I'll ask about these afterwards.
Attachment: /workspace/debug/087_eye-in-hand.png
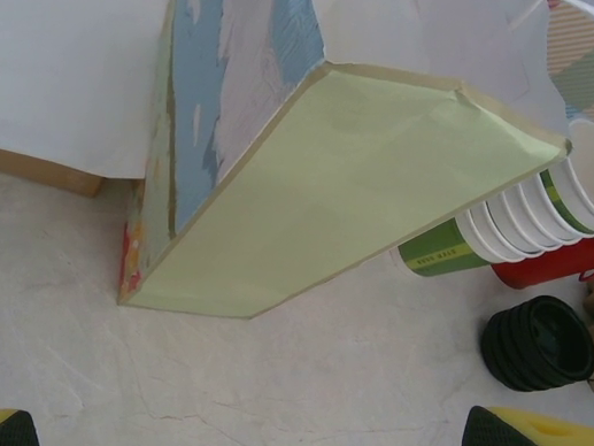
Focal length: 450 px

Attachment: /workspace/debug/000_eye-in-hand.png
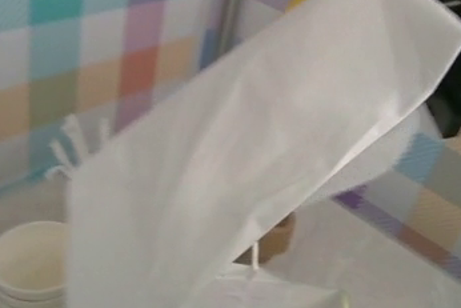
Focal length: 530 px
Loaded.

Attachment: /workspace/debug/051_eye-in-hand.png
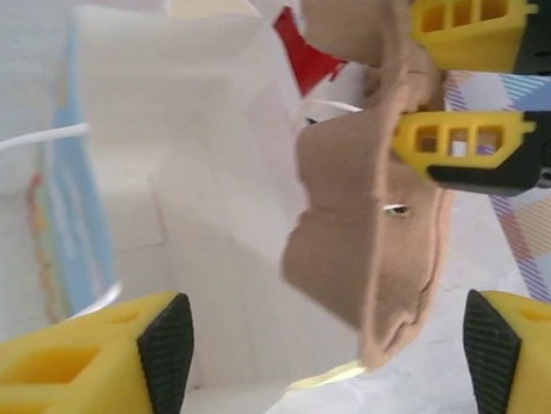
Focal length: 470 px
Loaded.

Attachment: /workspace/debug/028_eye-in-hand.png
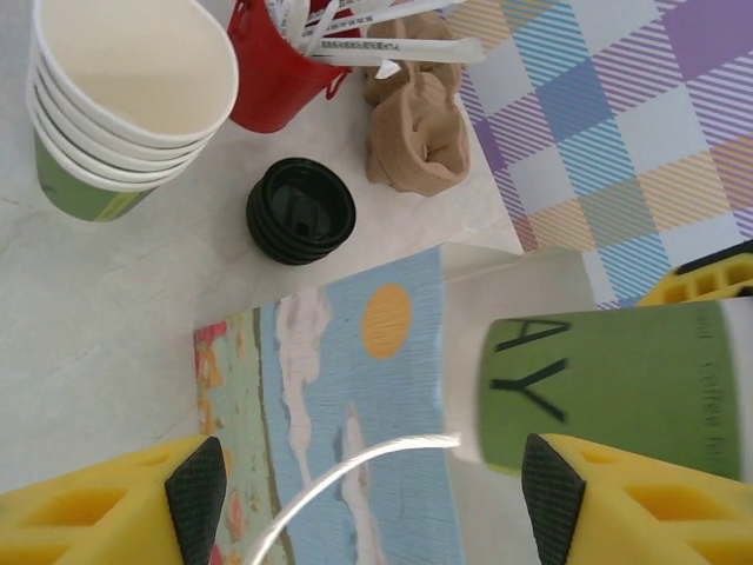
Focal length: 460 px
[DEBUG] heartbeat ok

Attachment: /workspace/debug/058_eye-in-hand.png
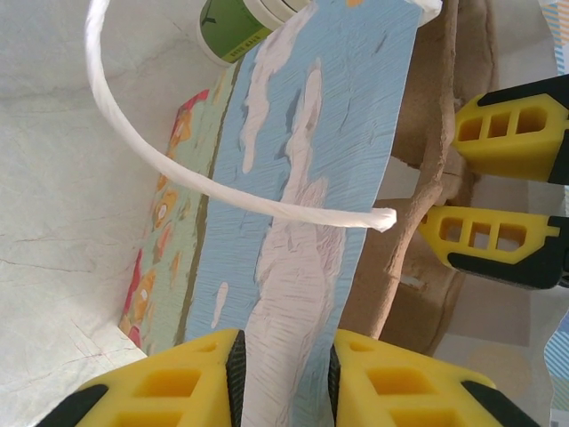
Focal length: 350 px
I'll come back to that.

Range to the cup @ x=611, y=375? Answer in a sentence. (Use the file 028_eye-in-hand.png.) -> I'd say 15.4cm.
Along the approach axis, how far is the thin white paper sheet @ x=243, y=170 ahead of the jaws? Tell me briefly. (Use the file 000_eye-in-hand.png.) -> Roughly 9.1cm.
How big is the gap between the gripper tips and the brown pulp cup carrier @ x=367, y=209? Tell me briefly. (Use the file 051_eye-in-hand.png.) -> Something like 5.1cm.
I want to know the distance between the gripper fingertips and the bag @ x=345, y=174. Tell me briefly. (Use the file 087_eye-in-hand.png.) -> 10.8cm, roughly.
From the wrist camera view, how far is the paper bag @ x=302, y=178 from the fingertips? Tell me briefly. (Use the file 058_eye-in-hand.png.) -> Around 5.7cm to the paper bag @ x=302, y=178.
